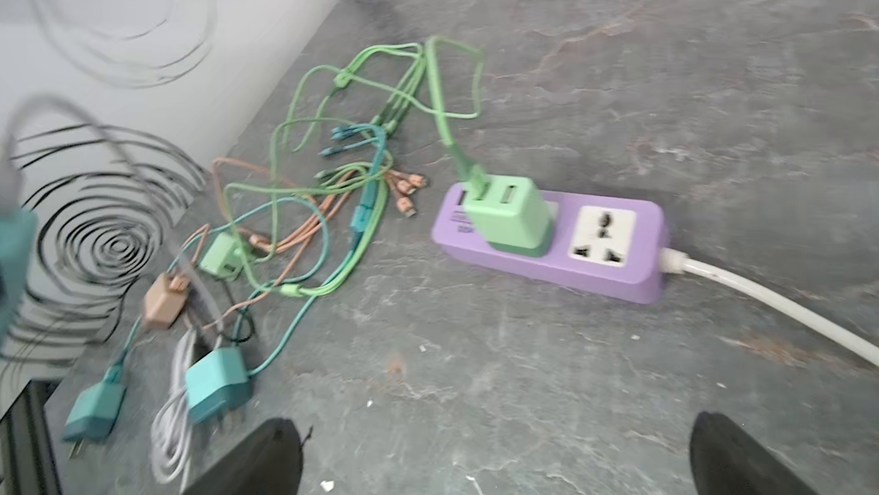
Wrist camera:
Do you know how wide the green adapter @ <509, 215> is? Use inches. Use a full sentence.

For the green adapter @ <509, 215>, the width is 2.2 in.

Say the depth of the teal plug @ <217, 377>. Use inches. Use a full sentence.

The camera is separated from the teal plug @ <217, 377> by 13.9 in.

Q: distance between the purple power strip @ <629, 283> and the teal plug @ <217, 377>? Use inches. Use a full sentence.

The teal plug @ <217, 377> lies at a distance from the purple power strip @ <629, 283> of about 13.6 in.

